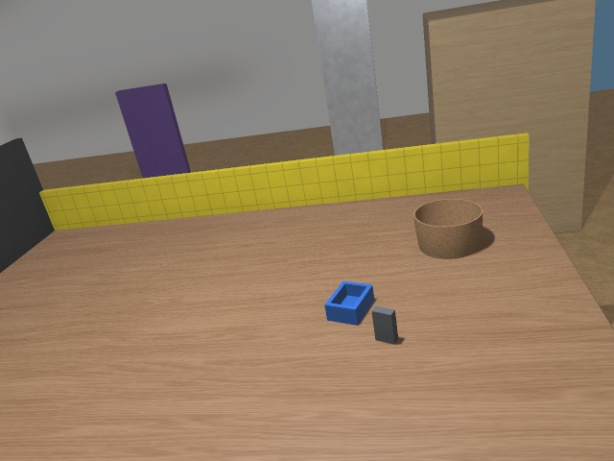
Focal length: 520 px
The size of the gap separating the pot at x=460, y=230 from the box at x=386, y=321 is 247 mm.
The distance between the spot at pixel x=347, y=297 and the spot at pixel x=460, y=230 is 243 mm.
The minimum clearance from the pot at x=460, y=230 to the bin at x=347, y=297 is 169 mm.
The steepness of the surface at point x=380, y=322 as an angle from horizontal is 90 degrees.
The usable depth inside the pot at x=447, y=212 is 67 mm.
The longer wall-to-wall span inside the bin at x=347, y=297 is 61 mm.
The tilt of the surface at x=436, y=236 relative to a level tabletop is 87 degrees.
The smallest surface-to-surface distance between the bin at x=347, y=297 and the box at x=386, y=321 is 45 mm.
